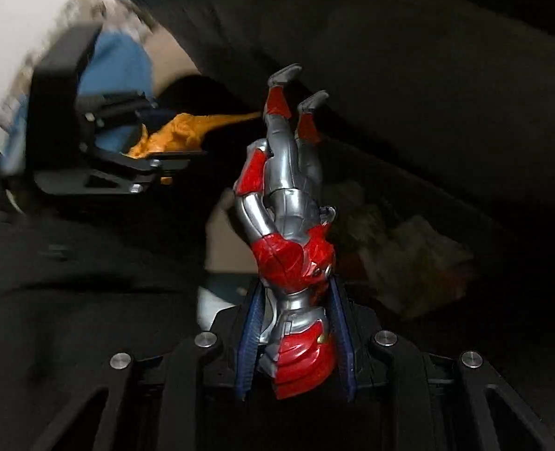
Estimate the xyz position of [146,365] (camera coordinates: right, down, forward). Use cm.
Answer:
(-4.0, 4.2, 7.3)

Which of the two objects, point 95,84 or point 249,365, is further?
point 95,84

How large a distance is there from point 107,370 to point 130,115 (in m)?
0.209

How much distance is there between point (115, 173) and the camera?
173 millimetres

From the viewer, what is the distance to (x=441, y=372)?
63mm

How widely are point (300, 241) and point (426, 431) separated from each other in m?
0.078

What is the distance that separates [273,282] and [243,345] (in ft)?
0.088

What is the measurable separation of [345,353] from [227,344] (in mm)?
35

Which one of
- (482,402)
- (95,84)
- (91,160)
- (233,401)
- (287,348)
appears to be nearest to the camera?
(482,402)

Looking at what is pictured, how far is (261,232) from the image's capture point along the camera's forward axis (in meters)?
0.103

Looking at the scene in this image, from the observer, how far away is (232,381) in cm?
6.6

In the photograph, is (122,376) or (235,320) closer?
(122,376)

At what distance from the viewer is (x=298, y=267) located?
0.325ft

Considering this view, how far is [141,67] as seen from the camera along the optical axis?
0.753 meters

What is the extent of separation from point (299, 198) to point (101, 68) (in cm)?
91.3

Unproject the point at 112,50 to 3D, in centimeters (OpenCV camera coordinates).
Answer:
(-53.6, -54.5, 67.1)

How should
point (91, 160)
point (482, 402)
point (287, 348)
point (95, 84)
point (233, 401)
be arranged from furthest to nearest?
point (95, 84) → point (91, 160) → point (287, 348) → point (233, 401) → point (482, 402)

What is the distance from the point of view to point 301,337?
0.306ft

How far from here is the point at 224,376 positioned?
0.068m

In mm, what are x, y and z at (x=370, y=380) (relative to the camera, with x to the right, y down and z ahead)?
(24, 41, 64)

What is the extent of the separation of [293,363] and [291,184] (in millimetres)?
68

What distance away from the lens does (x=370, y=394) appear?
0.206ft

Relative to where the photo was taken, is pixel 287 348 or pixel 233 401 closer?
pixel 233 401
